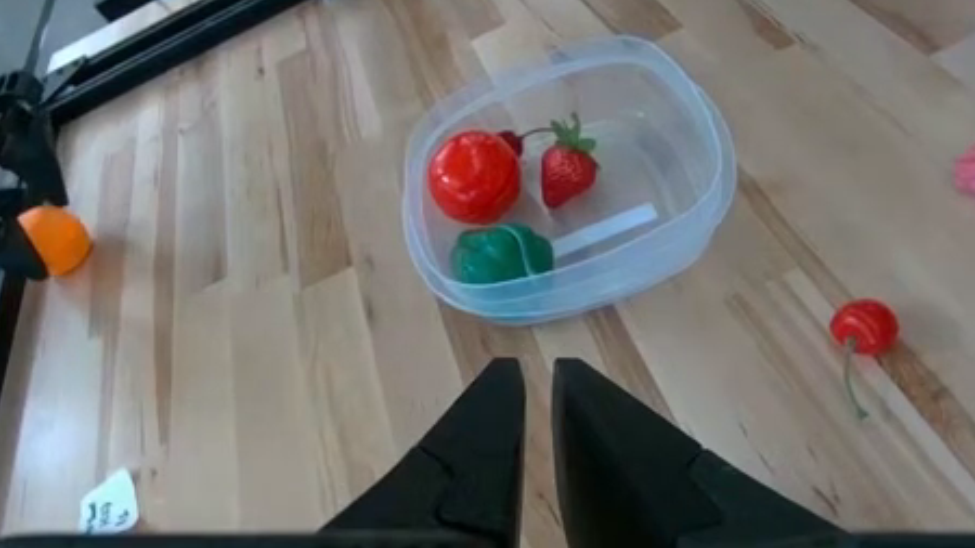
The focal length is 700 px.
the on-screen vertical direction for getting the red tomato located at (475, 170) to the green pepper is down
To come in line with the gripper, the strawberry located at (568, 161) has to travel across the image to the left.
Increasing the gripper's distance from the red tomato located at (475, 170) requires a lateral move to the right.
the on-screen vertical direction for getting the green pepper to the strawberry located at (568, 161) is up
